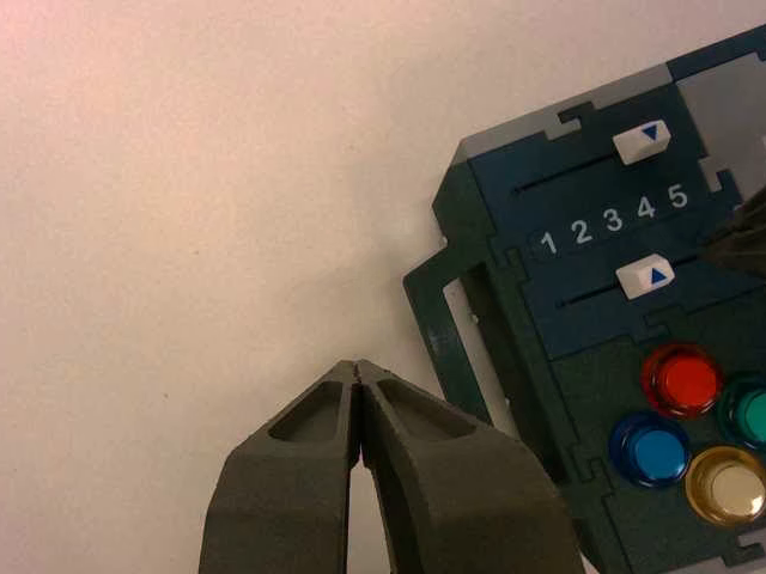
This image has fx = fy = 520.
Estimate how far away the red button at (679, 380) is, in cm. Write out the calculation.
Actual span ~ 2.9 cm
Edges: (654, 406), (705, 355)
Apparent span = sqrt((705 - 654)**2 + (406 - 355)**2) = 72 px
Distance from the camera = focal length * actual span / apparent span = 520 * 2.9 / 72 = 20.9 cm
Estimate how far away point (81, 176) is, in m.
0.350
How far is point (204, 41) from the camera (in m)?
0.349
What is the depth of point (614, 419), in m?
0.225
